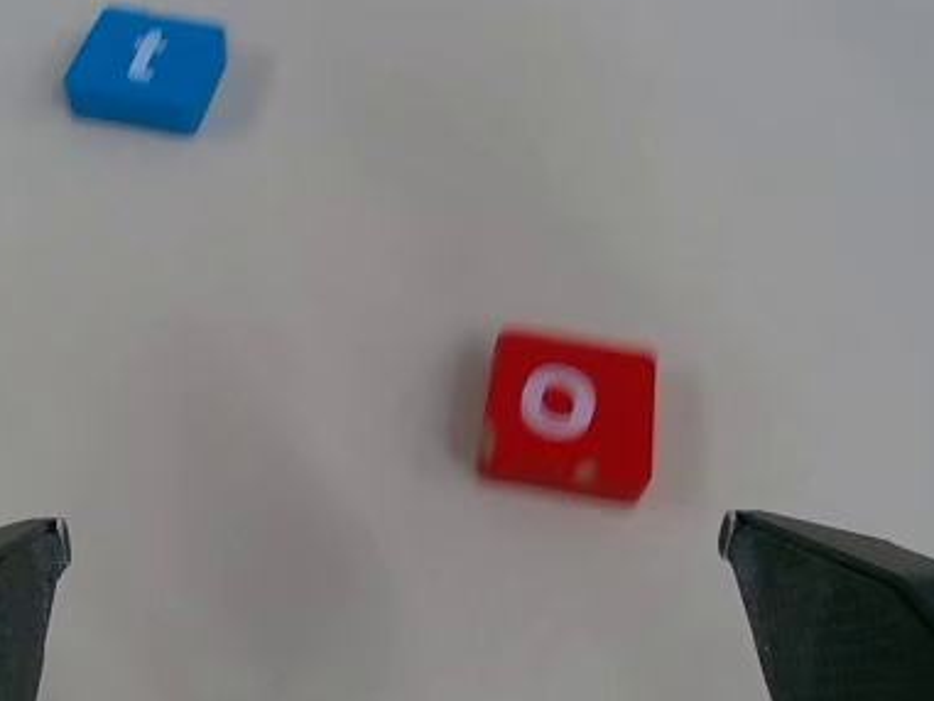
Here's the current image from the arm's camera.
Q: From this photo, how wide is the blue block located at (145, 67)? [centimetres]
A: 4 cm, roughly.
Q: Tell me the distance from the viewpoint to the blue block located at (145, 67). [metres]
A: Around 0.24 m.
